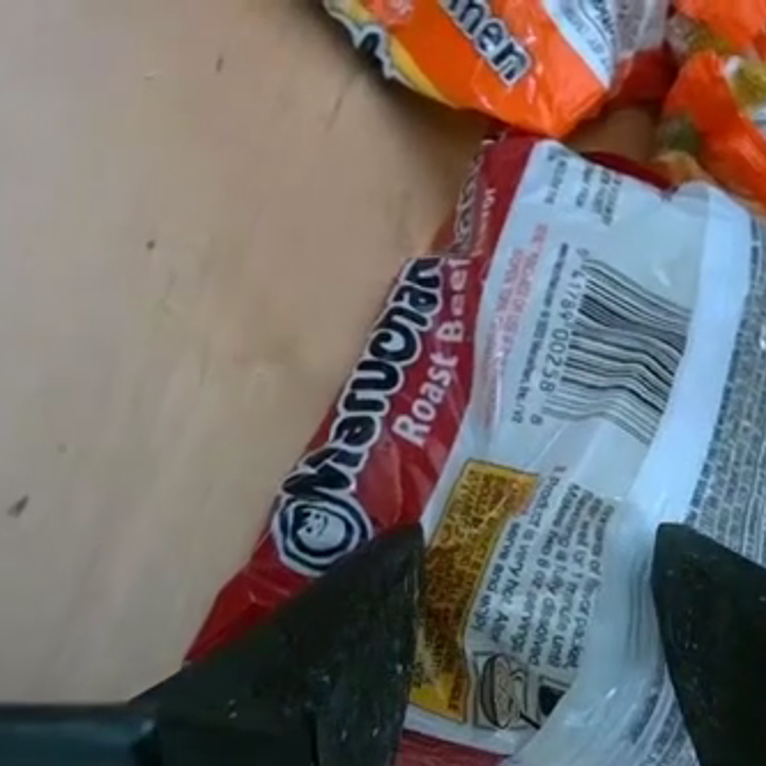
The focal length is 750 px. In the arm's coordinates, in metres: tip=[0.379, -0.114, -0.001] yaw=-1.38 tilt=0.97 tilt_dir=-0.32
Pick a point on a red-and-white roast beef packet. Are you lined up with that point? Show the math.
Red-and-white roast beef packet: pixel (645, 461)
Spot straight below the gripper: (533, 551)
Gap right in the picture ≈ 0.015 m
Gap up in the picture ≈ 0.014 m
Picture right, in the arm's axes = (cos(yaw), sin(yaw)) = (cos(-1.38), sin(-1.38)) = (0.190, -0.982)
Picture up, in the arm's axes = (-sin(yaw), cos(yaw)) = (0.982, 0.190)
Move = gap right × picture right + gap up × picture up = 0.015 × (0.190, -0.982) + 0.014 × (0.982, 0.190) = (0.017, -0.012) m
Target = tip + move = (0.379, -0.114) + (0.017, -0.012) = (0.396, -0.126) m
Length of the move = √(0.017² + (-0.012)²) = 0.021 m
Lined up (within 0.02 m)? 0.021 ≥ 0.02, so no
